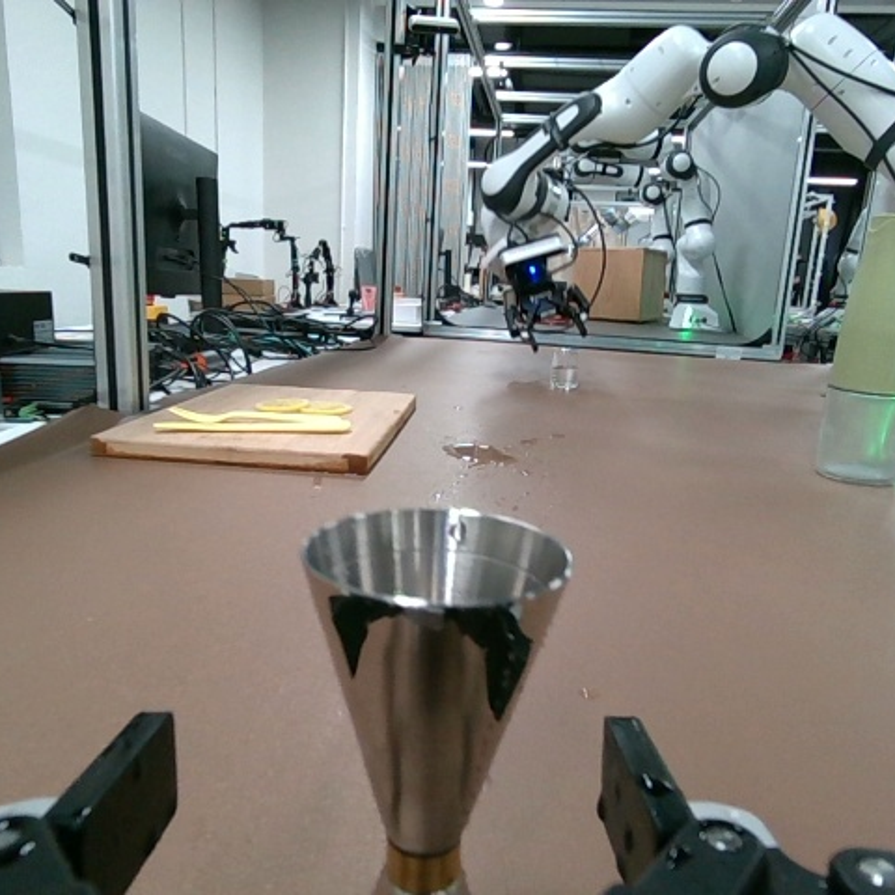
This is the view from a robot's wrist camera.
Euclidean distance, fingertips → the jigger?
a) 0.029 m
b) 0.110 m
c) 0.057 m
c) 0.057 m

